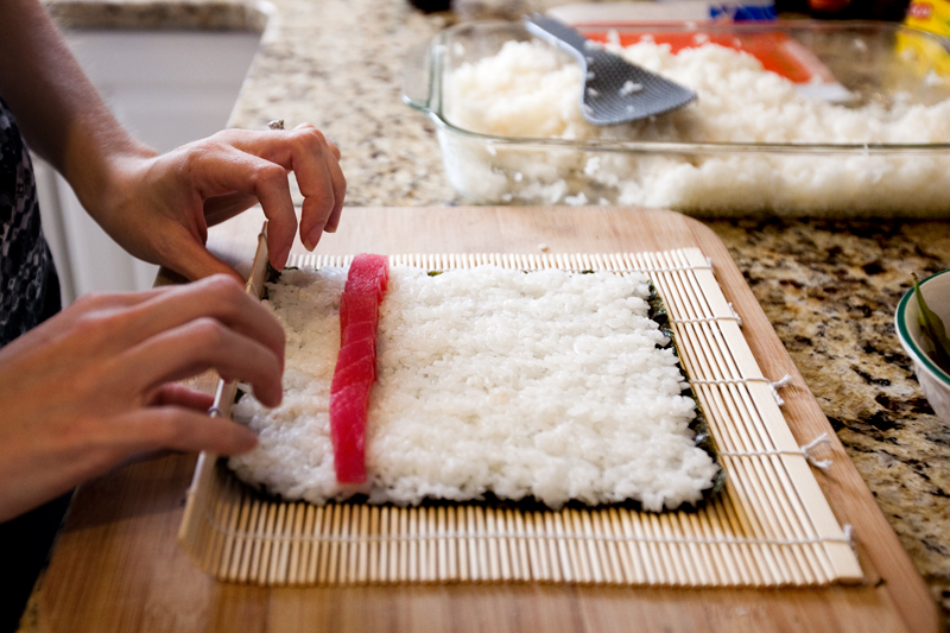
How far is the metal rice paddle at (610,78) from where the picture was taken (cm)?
63.2 centimetres.
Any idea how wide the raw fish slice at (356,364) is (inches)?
Probably around 0.7 inches.
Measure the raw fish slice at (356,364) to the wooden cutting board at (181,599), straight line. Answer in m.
I'd say 0.123 metres.
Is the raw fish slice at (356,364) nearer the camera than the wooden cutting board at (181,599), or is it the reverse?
The wooden cutting board, by the look of it.
